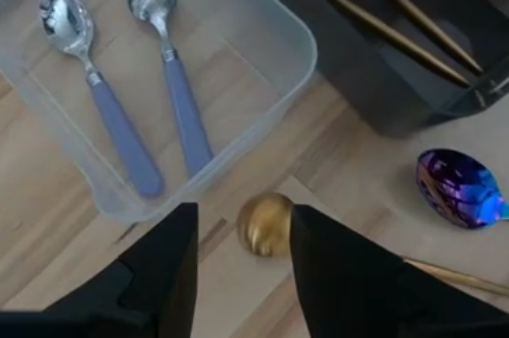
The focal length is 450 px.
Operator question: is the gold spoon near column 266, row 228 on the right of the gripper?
Yep
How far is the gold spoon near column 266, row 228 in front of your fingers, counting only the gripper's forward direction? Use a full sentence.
In the gripper's forward direction, the gap from the tips to the gold spoon near column 266, row 228 measures 152 mm.
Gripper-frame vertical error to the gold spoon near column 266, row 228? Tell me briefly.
You'd move 86 mm down.
